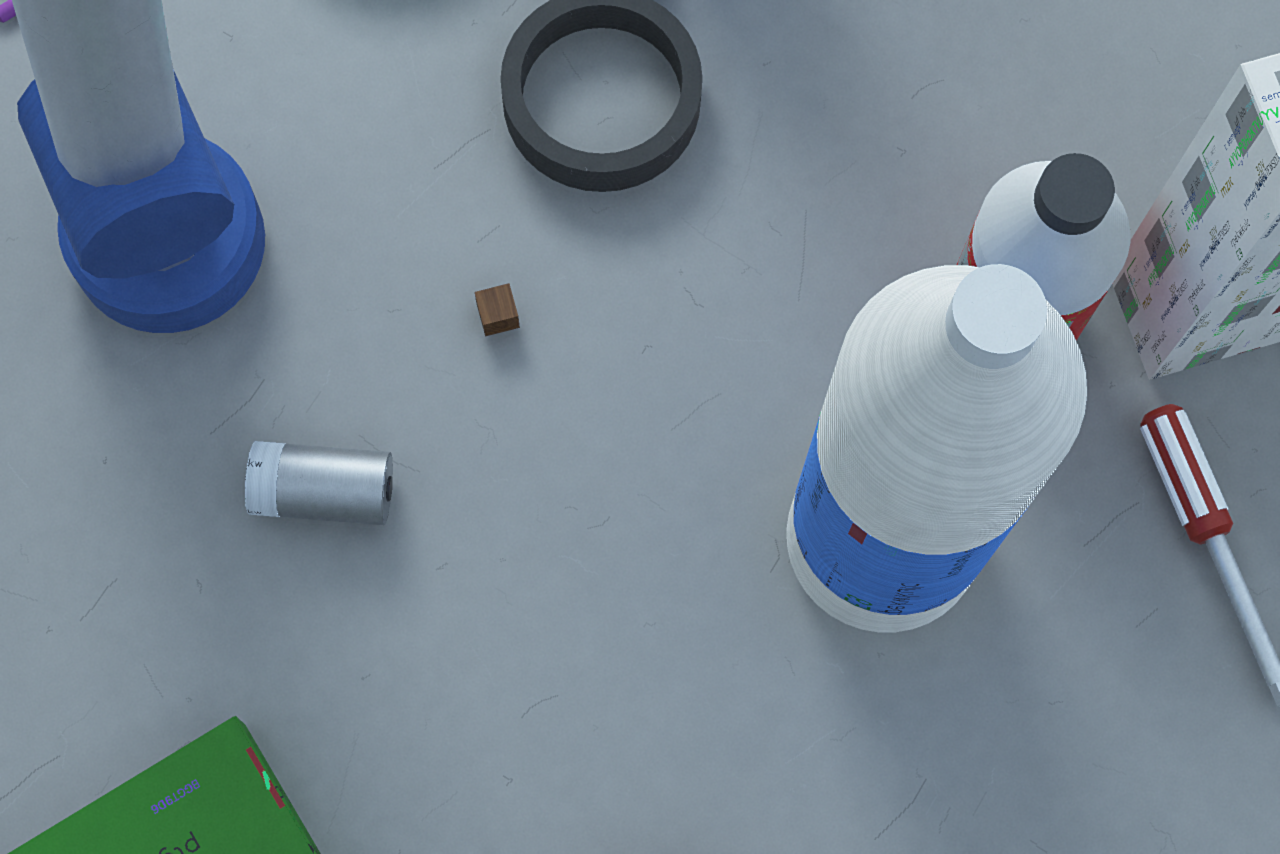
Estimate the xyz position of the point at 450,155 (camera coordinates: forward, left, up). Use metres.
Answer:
(1.045, 0.090, 0.129)

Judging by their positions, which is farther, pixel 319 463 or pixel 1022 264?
pixel 319 463

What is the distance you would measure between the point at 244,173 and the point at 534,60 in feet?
0.487

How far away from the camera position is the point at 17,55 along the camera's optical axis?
41.60 inches

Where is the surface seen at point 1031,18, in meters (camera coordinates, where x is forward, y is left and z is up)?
(1.069, -0.190, 0.198)

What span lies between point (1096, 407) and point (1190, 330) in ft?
0.251

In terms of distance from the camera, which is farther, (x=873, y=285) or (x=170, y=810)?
(x=873, y=285)

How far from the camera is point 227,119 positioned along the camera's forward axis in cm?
104.9

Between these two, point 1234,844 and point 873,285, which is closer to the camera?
point 1234,844

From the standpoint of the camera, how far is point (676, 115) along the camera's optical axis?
3.366ft

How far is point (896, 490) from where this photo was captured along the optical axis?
2.521 feet

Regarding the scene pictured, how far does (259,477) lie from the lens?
3.168 feet

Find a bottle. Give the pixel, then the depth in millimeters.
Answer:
(932, 442), 742 millimeters

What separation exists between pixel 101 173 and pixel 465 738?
11.37 inches

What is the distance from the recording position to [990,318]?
69.6 centimetres

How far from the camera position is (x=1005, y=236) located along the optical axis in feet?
2.974

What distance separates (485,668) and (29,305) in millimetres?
274

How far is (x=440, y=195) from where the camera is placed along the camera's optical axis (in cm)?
103.9
